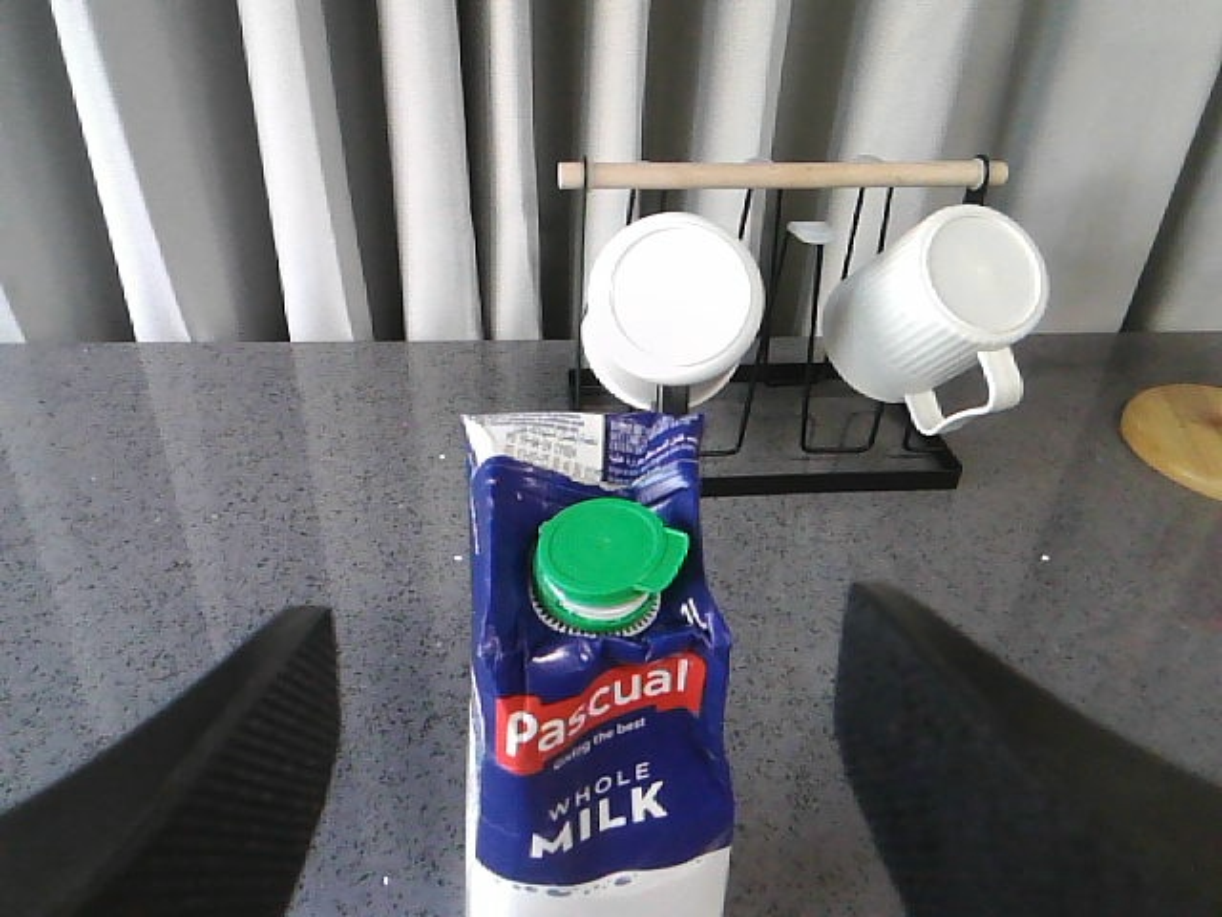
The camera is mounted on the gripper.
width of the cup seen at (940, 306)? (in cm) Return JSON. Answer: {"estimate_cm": 11.5}
